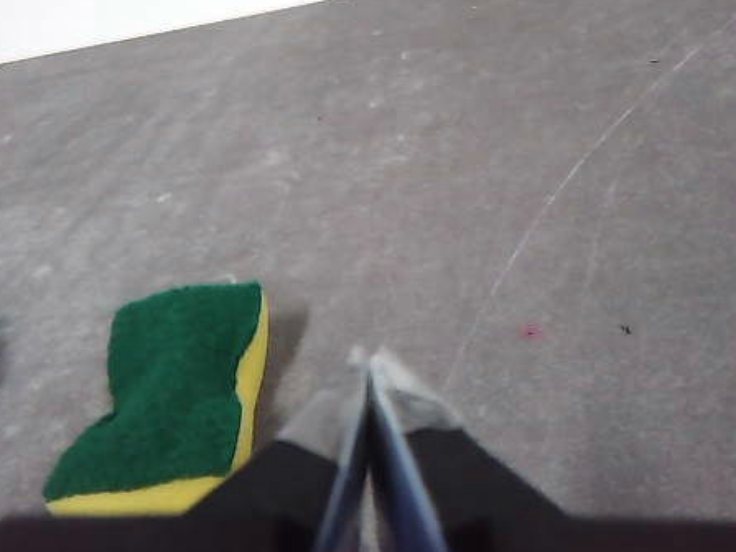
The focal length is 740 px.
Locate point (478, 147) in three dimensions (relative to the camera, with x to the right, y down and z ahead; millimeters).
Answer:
(66, -77, 438)

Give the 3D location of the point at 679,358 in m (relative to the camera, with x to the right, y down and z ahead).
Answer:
(0.115, 0.030, 0.278)

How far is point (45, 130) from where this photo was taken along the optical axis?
0.631 meters

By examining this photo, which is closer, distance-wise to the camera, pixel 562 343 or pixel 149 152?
pixel 562 343

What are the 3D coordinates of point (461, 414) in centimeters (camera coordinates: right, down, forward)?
(3.5, 5.2, 28.2)

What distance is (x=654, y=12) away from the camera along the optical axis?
21.05 inches

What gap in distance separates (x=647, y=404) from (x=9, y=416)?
0.272 meters

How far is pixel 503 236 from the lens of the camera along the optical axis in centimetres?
36.2

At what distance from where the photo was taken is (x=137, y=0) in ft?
2.582

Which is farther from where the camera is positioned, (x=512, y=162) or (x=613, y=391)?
(x=512, y=162)

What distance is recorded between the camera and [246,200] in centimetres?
45.2

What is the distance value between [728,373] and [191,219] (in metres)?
0.304

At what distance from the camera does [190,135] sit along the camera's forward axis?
1.813 ft

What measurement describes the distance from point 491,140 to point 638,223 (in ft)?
0.398

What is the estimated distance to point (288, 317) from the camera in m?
0.352

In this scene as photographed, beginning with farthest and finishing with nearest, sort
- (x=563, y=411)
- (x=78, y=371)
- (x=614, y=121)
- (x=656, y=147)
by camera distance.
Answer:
(x=614, y=121) → (x=656, y=147) → (x=78, y=371) → (x=563, y=411)

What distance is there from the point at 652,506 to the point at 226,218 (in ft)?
0.947

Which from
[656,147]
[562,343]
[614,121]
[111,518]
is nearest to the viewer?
[111,518]

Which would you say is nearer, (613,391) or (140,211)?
(613,391)

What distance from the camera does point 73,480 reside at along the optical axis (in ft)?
0.851

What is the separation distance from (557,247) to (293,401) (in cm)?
14.0

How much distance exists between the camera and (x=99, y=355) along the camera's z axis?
364 mm

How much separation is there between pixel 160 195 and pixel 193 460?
269 mm
